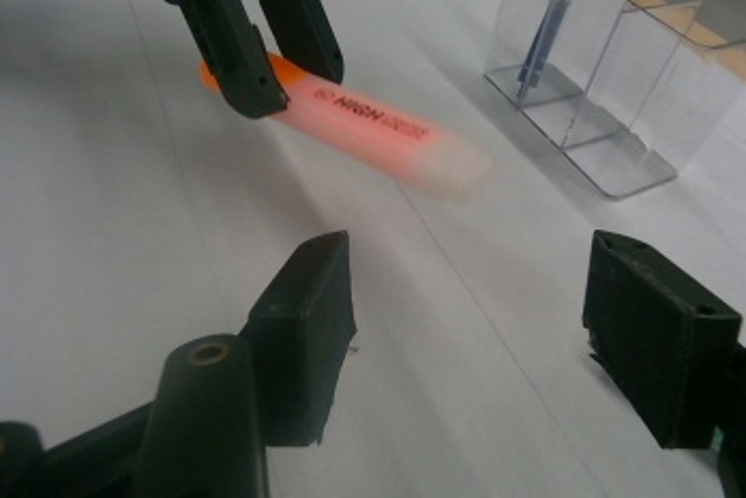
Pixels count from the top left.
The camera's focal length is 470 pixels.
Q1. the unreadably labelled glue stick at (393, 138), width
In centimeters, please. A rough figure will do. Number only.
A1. 2

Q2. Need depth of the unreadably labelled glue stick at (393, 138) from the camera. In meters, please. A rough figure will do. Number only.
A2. 0.15

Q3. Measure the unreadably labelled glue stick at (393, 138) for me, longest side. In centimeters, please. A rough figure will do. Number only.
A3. 7

